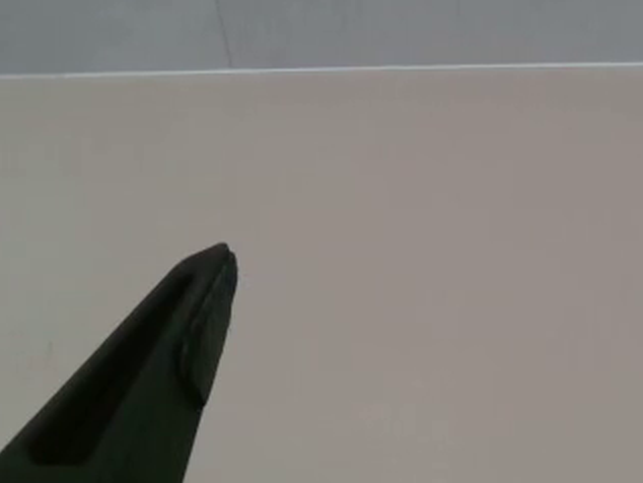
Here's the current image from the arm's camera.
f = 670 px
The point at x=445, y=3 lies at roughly 29 inches from the camera.
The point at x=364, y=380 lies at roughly 15 inches from the camera.
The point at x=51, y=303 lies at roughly 19 inches from the camera.
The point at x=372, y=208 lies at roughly 20 inches from the camera.
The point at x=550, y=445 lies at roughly 13 inches from the camera.
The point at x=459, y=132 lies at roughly 23 inches from the camera.
